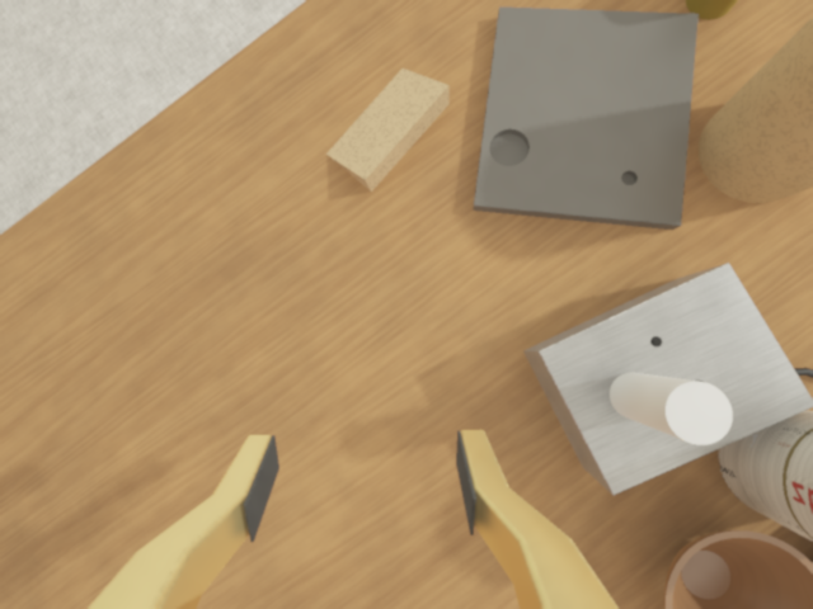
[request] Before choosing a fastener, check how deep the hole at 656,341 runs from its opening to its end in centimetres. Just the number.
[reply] 1.0
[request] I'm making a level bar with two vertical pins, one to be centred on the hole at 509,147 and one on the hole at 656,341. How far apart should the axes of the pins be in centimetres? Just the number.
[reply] 15.0
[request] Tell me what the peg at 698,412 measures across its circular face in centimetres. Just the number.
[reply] 2.4
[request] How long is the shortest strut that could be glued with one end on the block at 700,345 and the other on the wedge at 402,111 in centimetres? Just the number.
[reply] 15.6
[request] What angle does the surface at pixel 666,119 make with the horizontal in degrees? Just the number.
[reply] 0
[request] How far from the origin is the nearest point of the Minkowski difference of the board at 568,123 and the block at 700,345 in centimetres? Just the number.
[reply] 3.3
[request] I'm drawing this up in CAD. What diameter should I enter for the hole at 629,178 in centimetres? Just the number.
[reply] 1.0
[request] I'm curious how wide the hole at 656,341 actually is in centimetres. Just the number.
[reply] 0.6
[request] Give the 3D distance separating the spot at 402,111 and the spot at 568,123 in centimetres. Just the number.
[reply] 11.4
